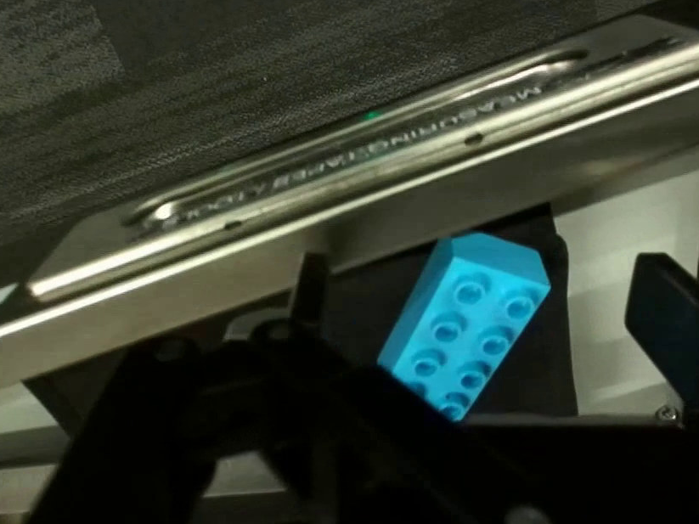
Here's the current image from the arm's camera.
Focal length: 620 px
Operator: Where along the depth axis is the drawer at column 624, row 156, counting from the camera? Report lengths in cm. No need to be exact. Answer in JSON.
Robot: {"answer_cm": 14}
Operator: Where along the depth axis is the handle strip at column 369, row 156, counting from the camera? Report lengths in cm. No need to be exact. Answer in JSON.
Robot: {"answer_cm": 15}
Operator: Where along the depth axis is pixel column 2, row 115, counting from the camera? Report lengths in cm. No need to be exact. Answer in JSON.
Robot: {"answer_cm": 102}
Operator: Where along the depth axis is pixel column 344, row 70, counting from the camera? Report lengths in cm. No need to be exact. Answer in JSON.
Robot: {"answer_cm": 100}
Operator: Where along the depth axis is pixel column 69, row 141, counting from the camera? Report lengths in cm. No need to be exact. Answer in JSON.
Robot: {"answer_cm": 104}
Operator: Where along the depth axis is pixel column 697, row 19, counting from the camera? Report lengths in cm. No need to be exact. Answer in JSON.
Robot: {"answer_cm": 15}
